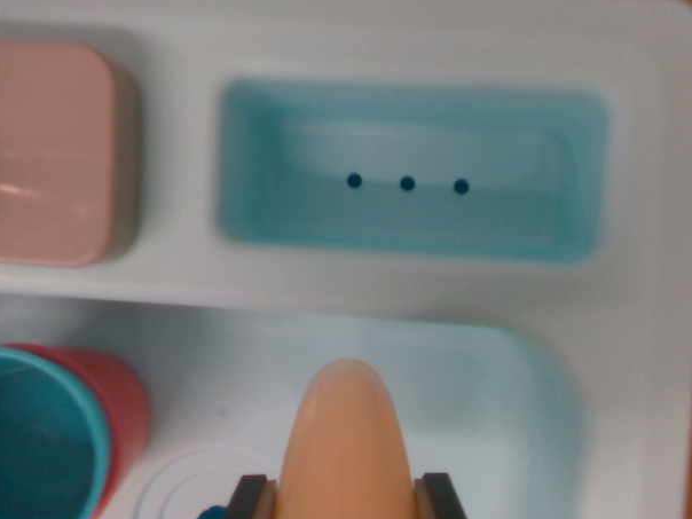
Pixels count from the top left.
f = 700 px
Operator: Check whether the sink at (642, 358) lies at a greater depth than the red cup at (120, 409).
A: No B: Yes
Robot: A
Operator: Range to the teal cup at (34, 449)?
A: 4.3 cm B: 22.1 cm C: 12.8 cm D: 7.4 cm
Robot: B
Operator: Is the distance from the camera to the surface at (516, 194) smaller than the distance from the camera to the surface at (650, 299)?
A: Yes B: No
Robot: B
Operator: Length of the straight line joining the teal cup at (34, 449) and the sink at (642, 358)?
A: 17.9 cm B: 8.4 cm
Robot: A
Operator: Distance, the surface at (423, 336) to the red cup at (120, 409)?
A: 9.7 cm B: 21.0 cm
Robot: A
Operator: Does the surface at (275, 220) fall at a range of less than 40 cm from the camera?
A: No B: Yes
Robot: B
